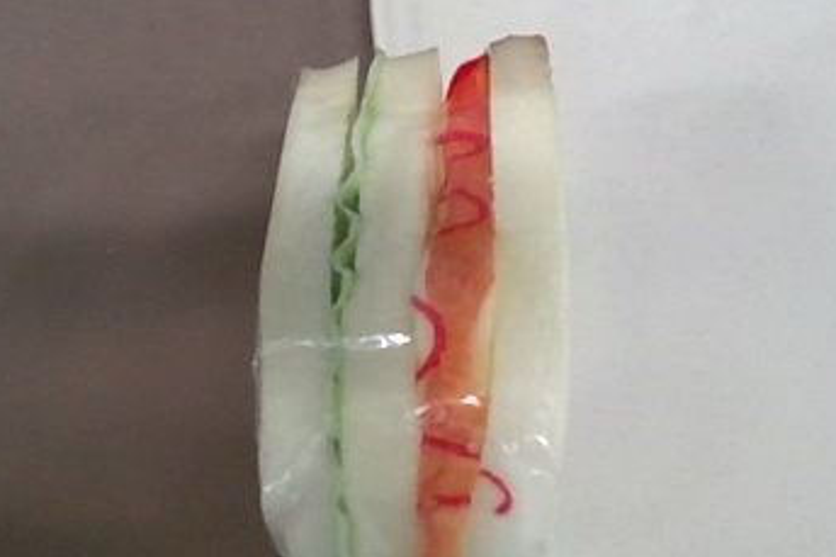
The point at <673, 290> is 0mm above the work surface.
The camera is 281mm above the work surface.
